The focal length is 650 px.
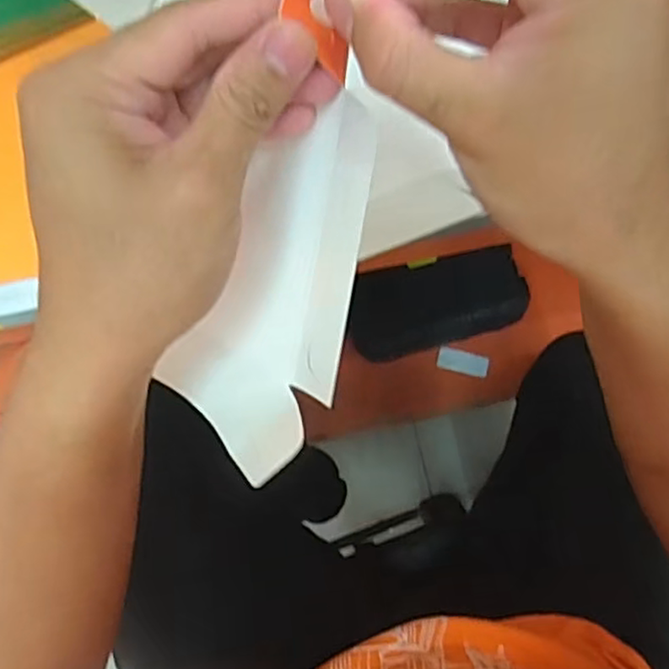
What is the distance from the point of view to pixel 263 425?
0.828 ft

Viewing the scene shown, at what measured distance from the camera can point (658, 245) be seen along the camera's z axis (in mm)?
194

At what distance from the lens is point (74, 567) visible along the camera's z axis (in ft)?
0.873

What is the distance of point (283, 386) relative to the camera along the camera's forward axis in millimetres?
251

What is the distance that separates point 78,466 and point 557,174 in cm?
18.6

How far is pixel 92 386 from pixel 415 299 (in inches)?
31.59

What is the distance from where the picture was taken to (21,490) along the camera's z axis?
0.785ft

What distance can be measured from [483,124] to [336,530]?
102.4 cm

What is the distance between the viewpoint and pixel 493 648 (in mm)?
399

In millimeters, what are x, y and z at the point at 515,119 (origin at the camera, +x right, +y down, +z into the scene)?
(51, -59, 178)

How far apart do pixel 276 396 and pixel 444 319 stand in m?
0.769

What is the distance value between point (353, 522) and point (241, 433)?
93.0cm

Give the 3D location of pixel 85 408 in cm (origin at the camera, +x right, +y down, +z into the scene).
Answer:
(-8.0, 2.5, 21.9)

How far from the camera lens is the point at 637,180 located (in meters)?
0.181

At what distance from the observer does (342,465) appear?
117.0 centimetres

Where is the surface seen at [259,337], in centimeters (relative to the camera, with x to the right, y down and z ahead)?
(-2.9, 0.1, 26.5)

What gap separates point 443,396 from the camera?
1013 mm
